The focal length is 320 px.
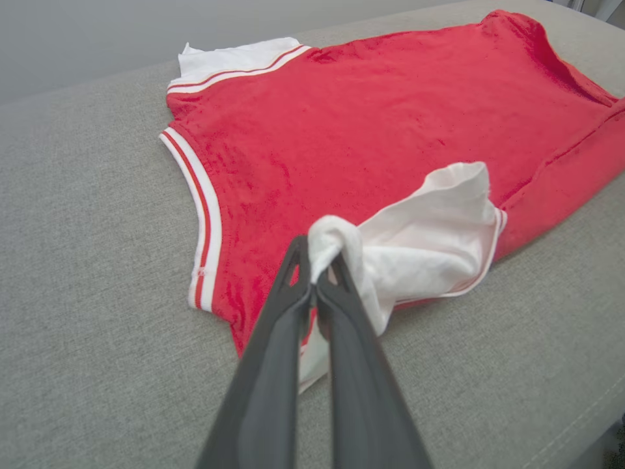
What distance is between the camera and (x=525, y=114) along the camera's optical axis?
0.30 metres

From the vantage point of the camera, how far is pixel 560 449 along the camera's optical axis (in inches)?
6.60

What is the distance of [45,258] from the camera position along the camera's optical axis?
0.649 ft

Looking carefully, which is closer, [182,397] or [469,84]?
[182,397]

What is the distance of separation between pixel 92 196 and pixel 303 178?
158mm

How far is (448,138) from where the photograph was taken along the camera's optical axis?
272 mm

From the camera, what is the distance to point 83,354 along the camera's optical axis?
168 millimetres

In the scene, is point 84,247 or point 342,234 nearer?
point 342,234

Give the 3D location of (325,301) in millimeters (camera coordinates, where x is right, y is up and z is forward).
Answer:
(3, -16, 78)

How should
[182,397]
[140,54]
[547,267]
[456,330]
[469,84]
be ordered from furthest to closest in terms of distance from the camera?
1. [140,54]
2. [469,84]
3. [547,267]
4. [456,330]
5. [182,397]

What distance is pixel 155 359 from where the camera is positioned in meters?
0.17

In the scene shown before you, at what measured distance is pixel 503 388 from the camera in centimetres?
17.8

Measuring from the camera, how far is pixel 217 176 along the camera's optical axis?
233 mm

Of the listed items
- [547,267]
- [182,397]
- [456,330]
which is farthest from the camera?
[547,267]

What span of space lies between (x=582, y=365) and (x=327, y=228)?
0.20m

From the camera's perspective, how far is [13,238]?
0.673ft

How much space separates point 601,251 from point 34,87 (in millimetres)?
790

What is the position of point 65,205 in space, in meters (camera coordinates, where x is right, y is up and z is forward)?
(-0.182, 0.021, 0.222)

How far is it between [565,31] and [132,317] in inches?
25.02

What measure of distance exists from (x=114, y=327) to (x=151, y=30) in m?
0.56

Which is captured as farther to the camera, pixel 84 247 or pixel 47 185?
pixel 47 185

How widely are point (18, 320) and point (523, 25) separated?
1.864ft

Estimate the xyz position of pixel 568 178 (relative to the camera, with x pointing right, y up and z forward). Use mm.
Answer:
(205, 45, 254)
